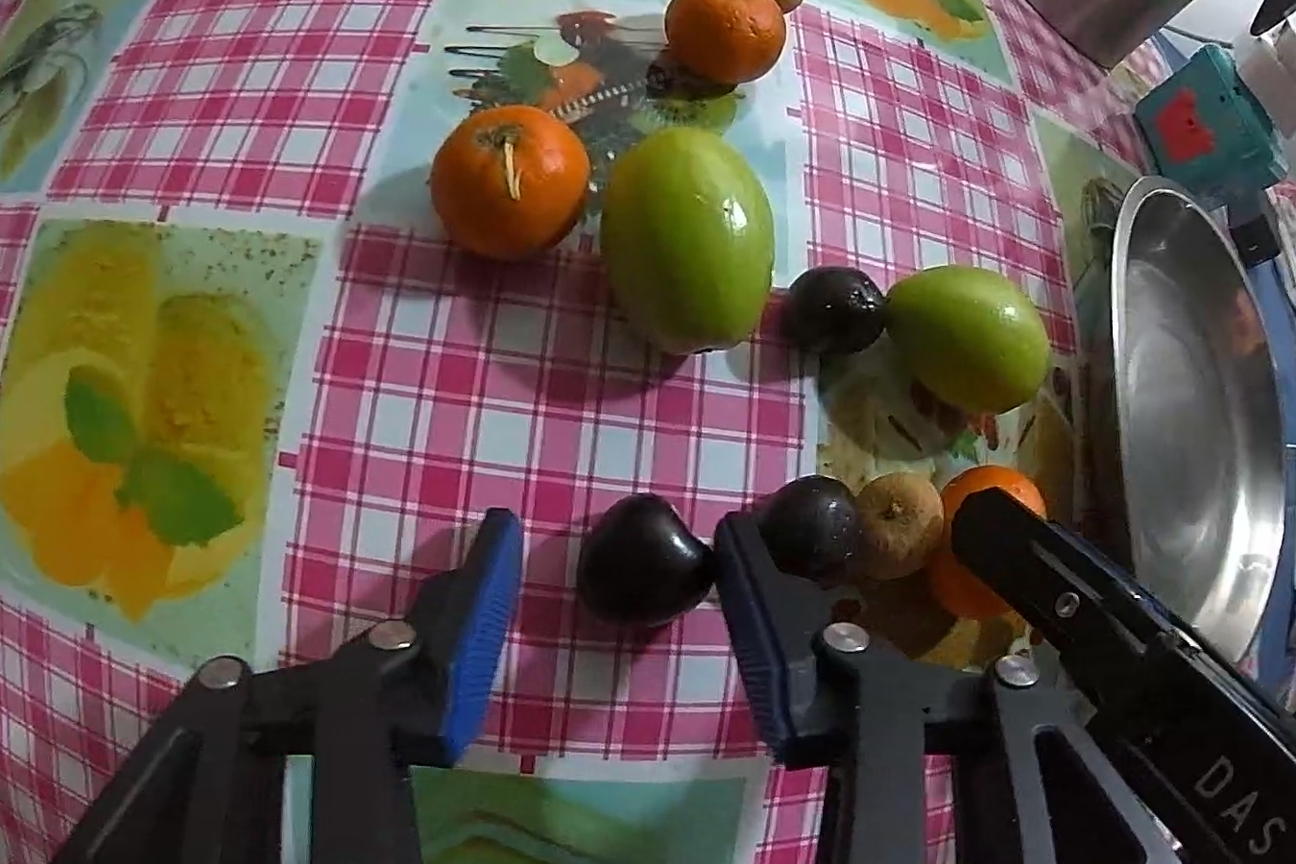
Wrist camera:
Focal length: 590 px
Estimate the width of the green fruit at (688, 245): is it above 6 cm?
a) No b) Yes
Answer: a
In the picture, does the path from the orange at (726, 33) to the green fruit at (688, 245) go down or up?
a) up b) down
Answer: b
